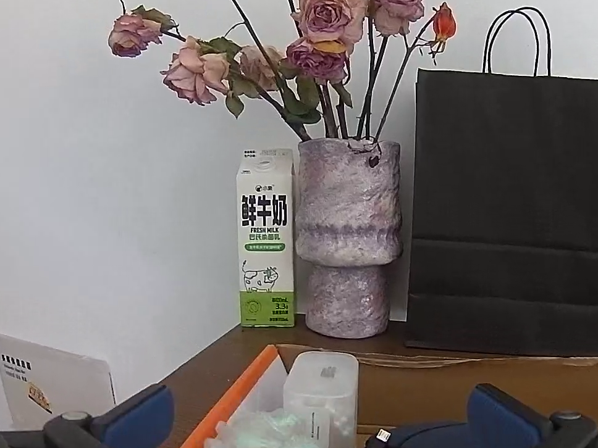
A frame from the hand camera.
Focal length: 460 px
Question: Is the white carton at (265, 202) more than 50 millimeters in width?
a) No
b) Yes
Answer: b)

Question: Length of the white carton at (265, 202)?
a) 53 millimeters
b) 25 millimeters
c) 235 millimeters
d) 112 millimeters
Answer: c)

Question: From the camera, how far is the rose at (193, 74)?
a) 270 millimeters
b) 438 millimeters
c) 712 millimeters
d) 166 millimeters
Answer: b)

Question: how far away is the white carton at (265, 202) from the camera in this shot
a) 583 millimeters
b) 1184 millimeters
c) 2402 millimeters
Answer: a)

